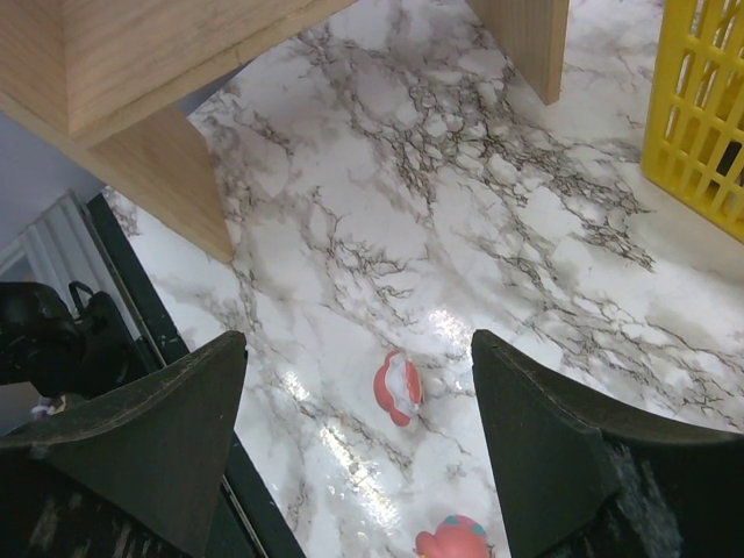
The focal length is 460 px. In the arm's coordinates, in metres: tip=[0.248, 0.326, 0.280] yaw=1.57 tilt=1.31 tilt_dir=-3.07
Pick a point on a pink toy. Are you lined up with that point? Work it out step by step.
Pink toy: at (458, 537)
Spot straight below the gripper: (453, 432)
Gap right in the picture ≈ 0.003 m
Gap up in the picture ≈ -0.075 m
Picture right, in the arm's axes = (cos(yaw), sin(yaw)) = (cos(1.57), sin(1.57)) = (0.001, 1.000)
Picture up, in the arm's axes = (-sin(yaw), cos(yaw)) = (-1.000, 0.001)
Move = gap right · picture right + gap up · picture up = 0.003 · (0.001, 1.000) + (-0.075) · (-1.000, 0.001) = (0.075, 0.003) m
Target = tip + move = (0.248, 0.326) + (0.075, 0.003) = (0.323, 0.329) m
Length of the move = √(0.075² + 0.003²) = 0.075 m
Lined up (within 0.02 m)? 0.075 ≥ 0.02, so no
